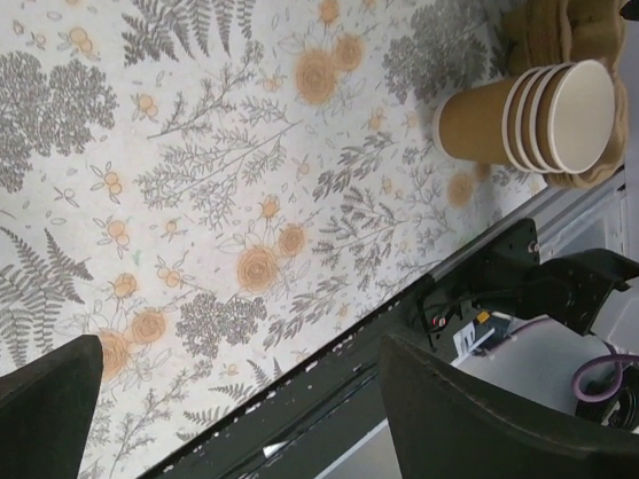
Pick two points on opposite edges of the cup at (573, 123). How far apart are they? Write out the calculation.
True size ≈ 8.7 cm
Edges: (561, 169), (591, 60)
Size in the image = sqrt((591 - 561)^2 + (169 - 60)^2) = 113 px
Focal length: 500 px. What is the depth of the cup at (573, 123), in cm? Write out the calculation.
Distance = focal length * true size / size in the image = 500 * 8.7 / 113 = 38.5 cm
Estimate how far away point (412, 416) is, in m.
0.119
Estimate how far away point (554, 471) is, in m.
0.065
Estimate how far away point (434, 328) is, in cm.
54.7
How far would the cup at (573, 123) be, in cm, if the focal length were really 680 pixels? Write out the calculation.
Distance = focal length * true size / size in the image = 680 * 8.7 / 113 = 52.4 cm
